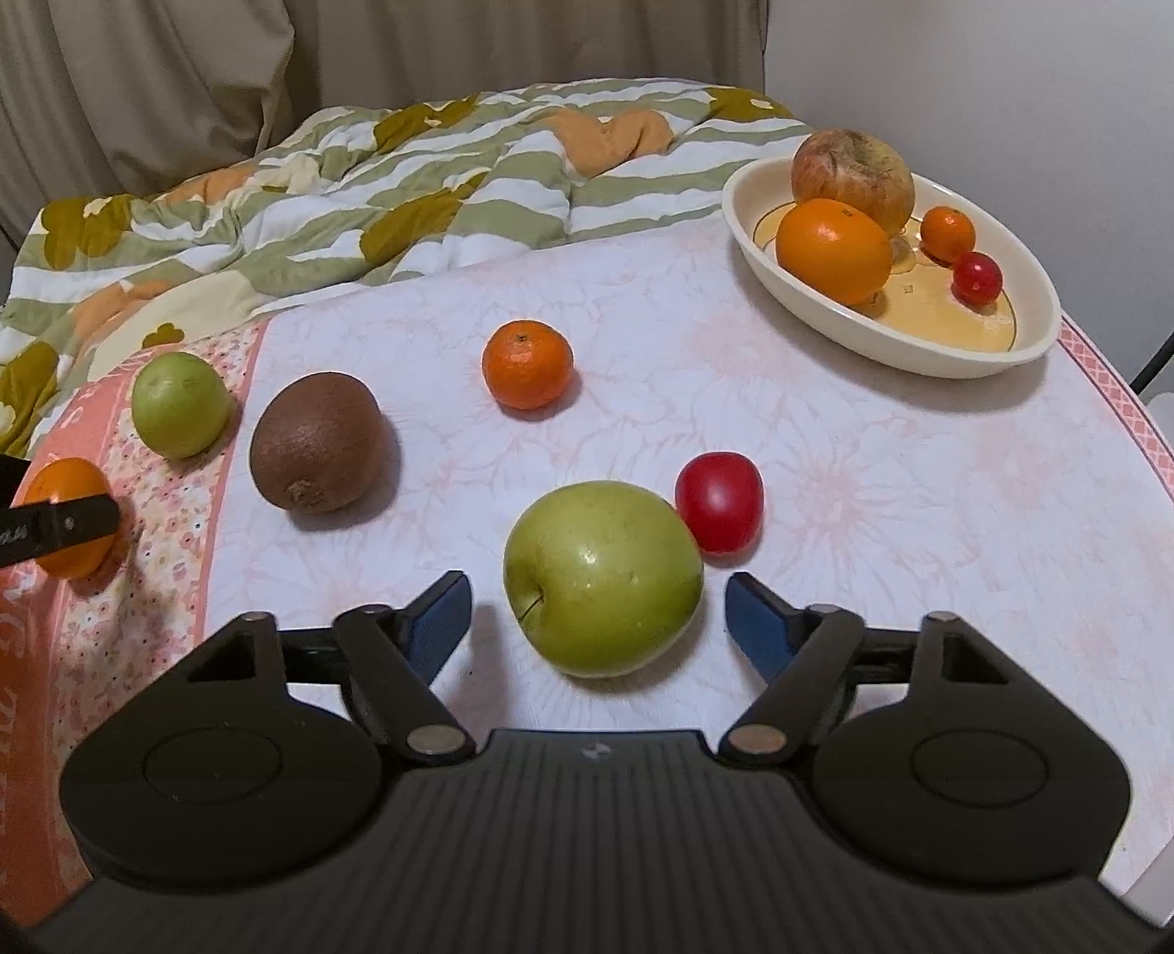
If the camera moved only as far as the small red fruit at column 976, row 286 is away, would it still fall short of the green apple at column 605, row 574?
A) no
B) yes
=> A)
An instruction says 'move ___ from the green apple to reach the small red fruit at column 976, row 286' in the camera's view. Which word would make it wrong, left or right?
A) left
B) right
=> A)
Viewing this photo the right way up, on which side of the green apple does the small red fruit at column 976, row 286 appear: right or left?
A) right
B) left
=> A)
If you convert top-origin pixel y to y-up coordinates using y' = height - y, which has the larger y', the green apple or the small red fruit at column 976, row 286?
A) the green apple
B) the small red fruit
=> B)
